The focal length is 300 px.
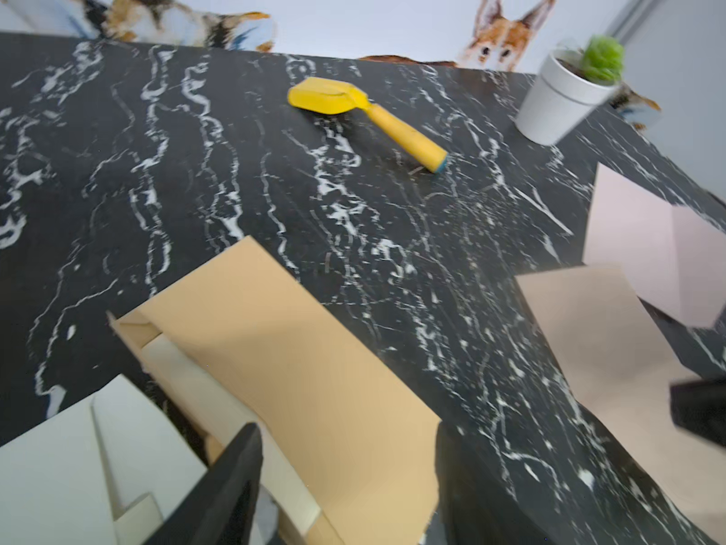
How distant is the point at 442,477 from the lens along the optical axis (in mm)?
89

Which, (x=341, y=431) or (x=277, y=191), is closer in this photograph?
(x=341, y=431)

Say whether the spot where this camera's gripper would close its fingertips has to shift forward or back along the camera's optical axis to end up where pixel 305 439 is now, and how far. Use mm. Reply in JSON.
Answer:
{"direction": "forward", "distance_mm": 91}

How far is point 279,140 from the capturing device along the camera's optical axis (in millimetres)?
317

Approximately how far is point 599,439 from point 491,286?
0.427 ft

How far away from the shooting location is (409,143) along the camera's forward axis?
0.337 metres

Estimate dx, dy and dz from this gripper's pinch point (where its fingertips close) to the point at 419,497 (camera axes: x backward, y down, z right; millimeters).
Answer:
(-92, 79, 38)

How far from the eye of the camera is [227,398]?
187mm

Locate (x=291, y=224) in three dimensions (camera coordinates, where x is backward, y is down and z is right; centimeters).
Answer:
(-26.7, -4.0, -6.5)

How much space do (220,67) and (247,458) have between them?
416 millimetres

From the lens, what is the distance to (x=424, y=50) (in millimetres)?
506

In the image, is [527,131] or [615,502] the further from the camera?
[527,131]

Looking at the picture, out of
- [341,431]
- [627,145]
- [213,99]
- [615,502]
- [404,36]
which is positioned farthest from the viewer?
[627,145]

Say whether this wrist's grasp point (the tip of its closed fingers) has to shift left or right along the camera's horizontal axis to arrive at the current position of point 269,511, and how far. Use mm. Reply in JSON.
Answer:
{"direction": "left", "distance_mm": 47}

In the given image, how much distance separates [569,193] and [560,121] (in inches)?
3.70

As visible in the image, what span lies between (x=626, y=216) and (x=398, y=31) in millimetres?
403

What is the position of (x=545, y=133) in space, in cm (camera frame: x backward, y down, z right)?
(-43.1, -18.1, 25.3)

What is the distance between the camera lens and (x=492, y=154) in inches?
15.90

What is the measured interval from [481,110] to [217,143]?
14.84 inches

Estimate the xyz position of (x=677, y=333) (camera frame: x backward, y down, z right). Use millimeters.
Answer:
(-319, 57, 313)

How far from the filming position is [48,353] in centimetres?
17.4

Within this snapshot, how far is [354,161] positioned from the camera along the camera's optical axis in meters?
0.330

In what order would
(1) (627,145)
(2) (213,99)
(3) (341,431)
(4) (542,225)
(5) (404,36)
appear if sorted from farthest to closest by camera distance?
(1) (627,145) > (5) (404,36) > (4) (542,225) > (2) (213,99) > (3) (341,431)

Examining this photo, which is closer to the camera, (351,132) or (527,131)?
(351,132)

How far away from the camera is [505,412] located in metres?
0.231

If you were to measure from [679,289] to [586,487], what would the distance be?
263mm

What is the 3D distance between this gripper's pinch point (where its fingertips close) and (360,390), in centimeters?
11.7
